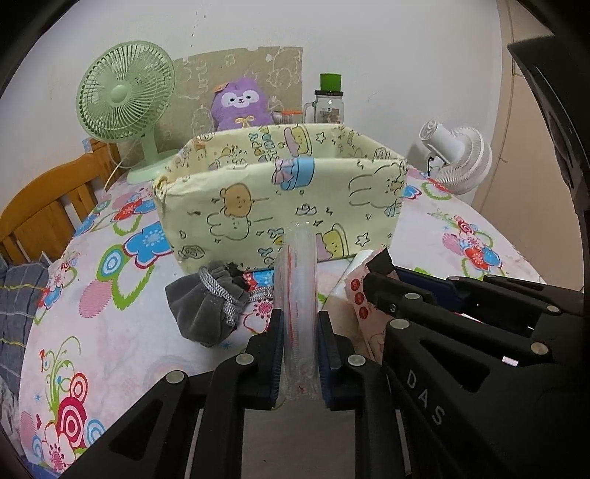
**How far is the spot at (132, 327) from where the picture was taken, in millimeters? No need to be exact. Write numbers in words.**
One hundred fifty-two millimetres.

**What's the as-the-crow-flies distance from the spot at (253, 308) to the spot at (132, 327), in millimeters? No need to be exact. Write numbers in words.**
One hundred thirteen millimetres.

**depth check: the spot at (261, 384) beyond the spot at (253, 308)? (yes/no)**
No.

**Could you check which is nearer to the camera, the spot at (201, 92) or the spot at (148, 422)?**
The spot at (148, 422).

**Depth of the spot at (284, 119) from the viewer, in millimeters? No need to be exact. Write numbers in words.**
Four hundred ninety-three millimetres.

**Roughly how far is the spot at (148, 422) from the spot at (201, 92) in the actual scene, in millimeters? No need to be exact. Write numbers in words.**
Six hundred sixty-four millimetres.

**Estimate depth: the spot at (195, 127). In millimeters, please. No need to be exact. Write numbers in words.**
Five hundred five millimetres.

